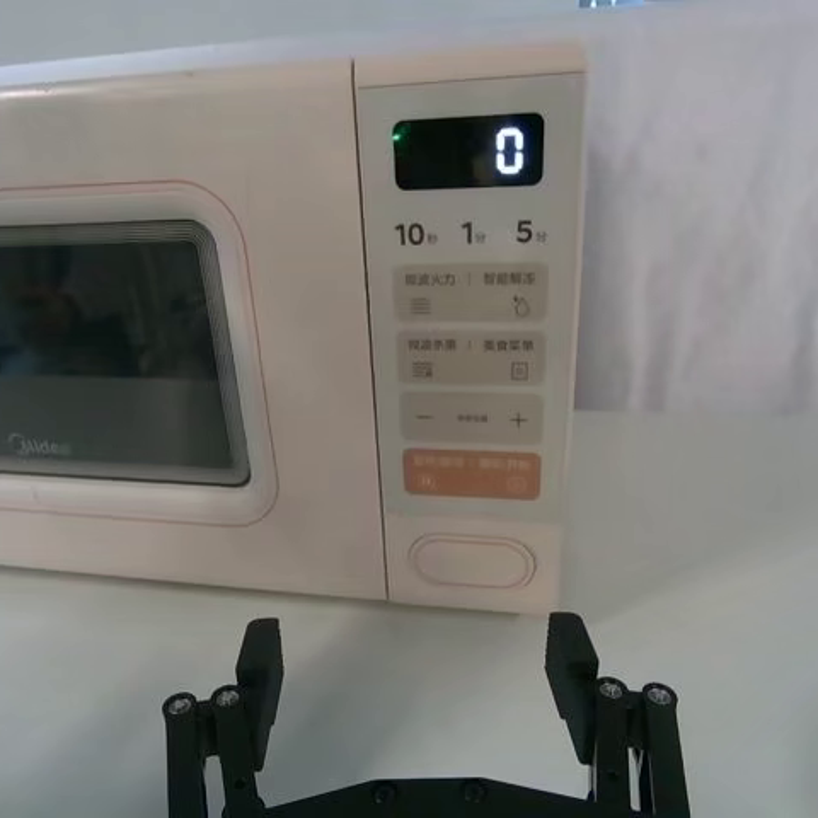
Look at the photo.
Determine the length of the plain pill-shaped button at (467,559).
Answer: 57mm
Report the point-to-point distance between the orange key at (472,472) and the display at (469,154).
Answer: 128mm
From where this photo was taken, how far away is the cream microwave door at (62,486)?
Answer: 342mm
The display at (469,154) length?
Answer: 52mm
